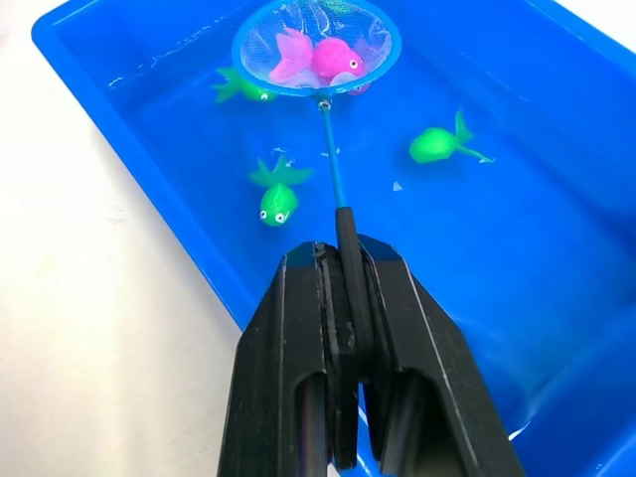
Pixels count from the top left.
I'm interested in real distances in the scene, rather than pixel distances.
Prompt: Please give distance of the spot at pixel [238, 207] from the spot at pixel [469, 60]. Tell me briefly.
Response: That's roughly 15 centimeters.

Prompt: In the actual world, the spot at pixel [87, 326] is how far from the spot at pixel [622, 323]? Tell me briefly.
Response: It's about 27 centimeters.

Prompt: Say the depth of the spot at pixel [87, 326]. Tell me briefly.
Response: 21 centimeters.

Prompt: What's the length of the vector from the spot at pixel [107, 313] to the spot at pixel [495, 316]? Tell me briefly.
Response: Approximately 20 centimeters.

Prompt: What's the depth of the spot at pixel [622, 323] in this frame? Tell me briefly.
Response: Roughly 17 centimeters from the viewpoint.

Prompt: Is the spot at pixel [107, 313] further back in the scene than the spot at pixel [495, 316]? Write 1 for yes and 0 for no.
Response: 1

